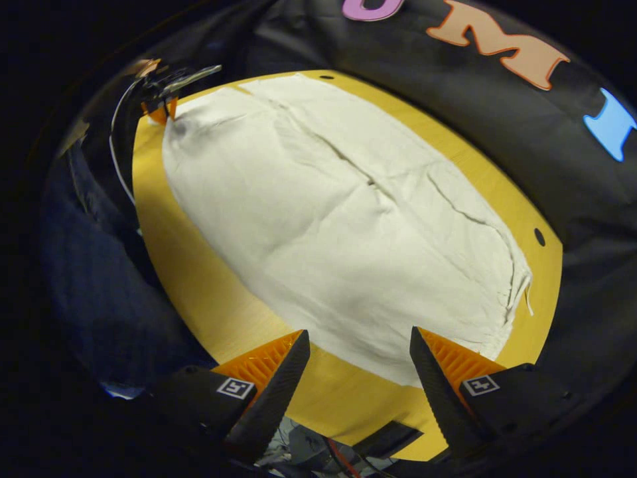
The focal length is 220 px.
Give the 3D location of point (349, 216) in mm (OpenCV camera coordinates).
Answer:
(34, -28, 234)

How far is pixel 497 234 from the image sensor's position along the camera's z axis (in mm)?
256

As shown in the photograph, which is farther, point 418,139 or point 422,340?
point 418,139

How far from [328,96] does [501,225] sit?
47.7cm

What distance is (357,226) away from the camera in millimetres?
230

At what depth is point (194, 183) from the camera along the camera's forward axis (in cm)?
24.1

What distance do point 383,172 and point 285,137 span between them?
0.529 feet

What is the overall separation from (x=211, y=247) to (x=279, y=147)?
0.588ft

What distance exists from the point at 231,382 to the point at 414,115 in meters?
0.62

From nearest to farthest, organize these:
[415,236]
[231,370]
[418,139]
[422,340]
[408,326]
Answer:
[231,370] < [422,340] < [408,326] < [415,236] < [418,139]

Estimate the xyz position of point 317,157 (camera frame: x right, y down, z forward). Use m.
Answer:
(-0.005, -0.127, 0.274)

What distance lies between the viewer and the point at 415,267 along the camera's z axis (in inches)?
8.47

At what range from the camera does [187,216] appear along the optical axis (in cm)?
22.2

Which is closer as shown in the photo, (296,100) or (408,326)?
(408,326)

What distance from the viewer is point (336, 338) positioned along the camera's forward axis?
181mm

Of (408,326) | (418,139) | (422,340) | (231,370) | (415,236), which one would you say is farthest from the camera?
(418,139)

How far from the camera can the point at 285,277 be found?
0.20m

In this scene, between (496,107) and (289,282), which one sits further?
(496,107)

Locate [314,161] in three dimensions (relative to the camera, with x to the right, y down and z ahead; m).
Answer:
(-0.009, -0.117, 0.269)

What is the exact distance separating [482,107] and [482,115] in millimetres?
30

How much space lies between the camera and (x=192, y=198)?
23.1cm

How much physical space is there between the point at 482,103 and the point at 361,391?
0.69 meters

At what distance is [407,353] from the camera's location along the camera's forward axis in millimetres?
171
